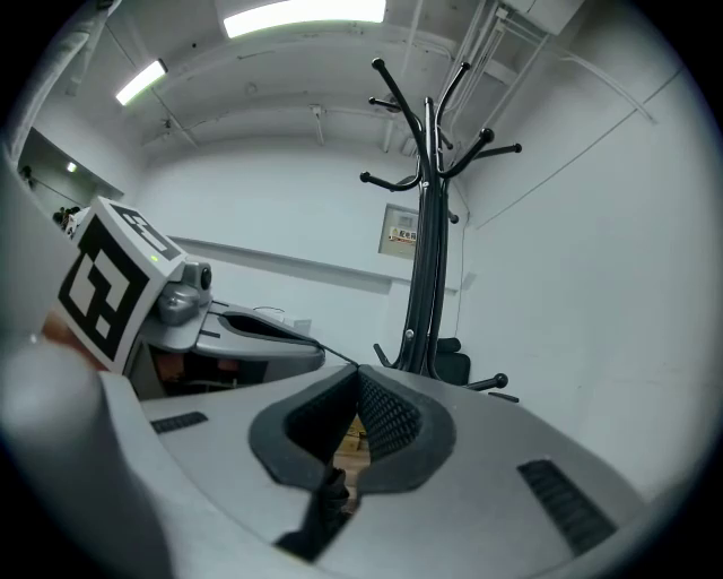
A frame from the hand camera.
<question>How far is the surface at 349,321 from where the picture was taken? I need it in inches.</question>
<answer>60.0 in</answer>
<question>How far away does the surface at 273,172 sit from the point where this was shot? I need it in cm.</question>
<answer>162.1 cm</answer>
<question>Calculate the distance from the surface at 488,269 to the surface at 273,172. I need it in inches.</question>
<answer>94.0 in</answer>
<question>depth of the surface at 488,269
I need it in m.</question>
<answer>1.232 m</answer>
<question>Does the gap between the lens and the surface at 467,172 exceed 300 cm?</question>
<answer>No</answer>
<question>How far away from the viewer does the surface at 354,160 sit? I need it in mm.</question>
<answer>1700 mm</answer>
